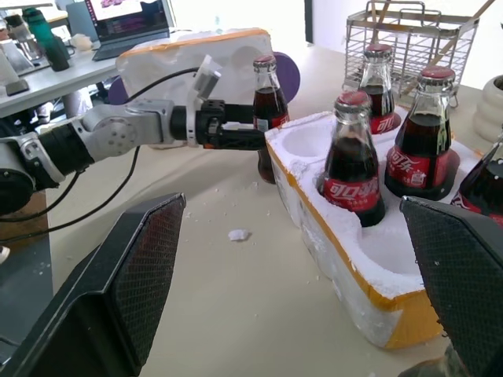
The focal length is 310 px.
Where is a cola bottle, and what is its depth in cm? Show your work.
Location: (351, 164)
Edge pixels: (326, 163), (376, 156)
Size in the image = √((376 - 326)² + (163 - 156)²) = 50 px
True size ≈ 4.3 cm
Depth = focal length × true size / size in the image = 310 × 4.3 / 50 = 26.7 cm
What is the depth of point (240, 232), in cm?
39.6
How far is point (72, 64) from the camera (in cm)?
134.5
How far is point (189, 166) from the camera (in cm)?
53.3
